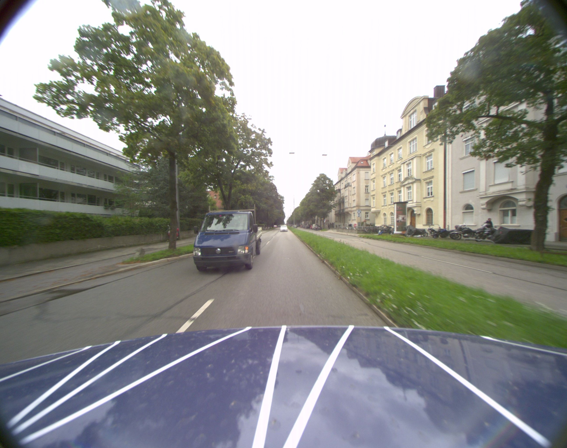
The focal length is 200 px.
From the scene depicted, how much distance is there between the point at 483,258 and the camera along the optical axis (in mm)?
9555

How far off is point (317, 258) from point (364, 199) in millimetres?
49378

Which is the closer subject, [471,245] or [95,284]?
[95,284]

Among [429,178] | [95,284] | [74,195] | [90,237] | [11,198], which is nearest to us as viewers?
[95,284]

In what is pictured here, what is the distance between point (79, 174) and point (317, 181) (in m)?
59.8

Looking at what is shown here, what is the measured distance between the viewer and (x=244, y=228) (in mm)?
7901

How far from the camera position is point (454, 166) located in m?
22.9

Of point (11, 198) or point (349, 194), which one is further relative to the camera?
point (349, 194)

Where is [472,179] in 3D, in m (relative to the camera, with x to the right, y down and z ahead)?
(19.72, -4.84, 20.88)

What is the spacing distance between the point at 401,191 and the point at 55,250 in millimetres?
40078

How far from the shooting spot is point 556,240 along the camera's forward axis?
1441 centimetres

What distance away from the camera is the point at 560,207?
14224 millimetres

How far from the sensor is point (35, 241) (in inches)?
326

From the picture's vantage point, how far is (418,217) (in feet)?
95.6

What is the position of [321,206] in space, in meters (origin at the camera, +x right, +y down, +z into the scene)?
(10.99, -5.94, 60.15)

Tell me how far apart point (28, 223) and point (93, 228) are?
287 cm

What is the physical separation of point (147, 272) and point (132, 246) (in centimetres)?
805

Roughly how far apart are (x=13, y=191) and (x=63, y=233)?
12282 mm

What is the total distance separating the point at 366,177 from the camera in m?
53.6

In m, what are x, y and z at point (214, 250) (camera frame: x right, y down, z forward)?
(-2.19, 0.75, 6.21)

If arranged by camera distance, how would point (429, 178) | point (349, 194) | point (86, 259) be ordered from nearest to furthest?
point (86, 259), point (429, 178), point (349, 194)

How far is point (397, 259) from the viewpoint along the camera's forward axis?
948cm

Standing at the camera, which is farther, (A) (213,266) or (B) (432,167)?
(B) (432,167)
